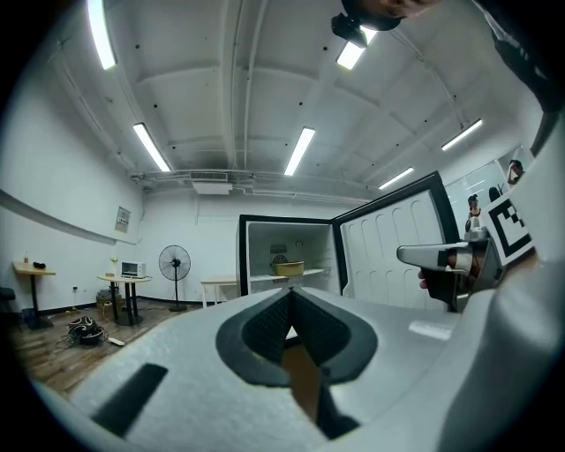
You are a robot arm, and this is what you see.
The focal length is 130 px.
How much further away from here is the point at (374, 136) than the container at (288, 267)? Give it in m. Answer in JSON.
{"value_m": 2.11}
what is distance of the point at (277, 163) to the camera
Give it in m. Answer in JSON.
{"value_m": 3.48}
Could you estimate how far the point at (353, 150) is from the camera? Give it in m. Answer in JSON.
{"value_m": 3.14}
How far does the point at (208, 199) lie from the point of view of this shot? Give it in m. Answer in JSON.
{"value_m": 3.39}
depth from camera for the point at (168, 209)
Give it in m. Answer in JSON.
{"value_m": 2.98}
